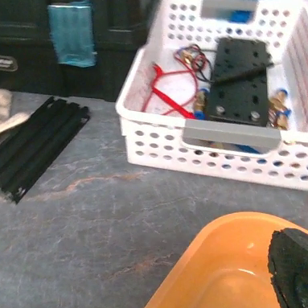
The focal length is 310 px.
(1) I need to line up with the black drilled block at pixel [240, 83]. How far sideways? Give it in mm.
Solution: Right: 156 millimeters
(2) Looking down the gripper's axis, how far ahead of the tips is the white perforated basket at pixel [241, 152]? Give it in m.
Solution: 0.186 meters
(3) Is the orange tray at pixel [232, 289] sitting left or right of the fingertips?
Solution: Right
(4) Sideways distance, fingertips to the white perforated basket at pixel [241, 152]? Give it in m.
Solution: Right: 0.118 meters
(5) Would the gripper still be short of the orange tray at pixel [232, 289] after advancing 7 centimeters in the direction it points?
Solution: Yep
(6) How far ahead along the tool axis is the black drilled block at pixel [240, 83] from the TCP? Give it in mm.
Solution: 311 millimeters
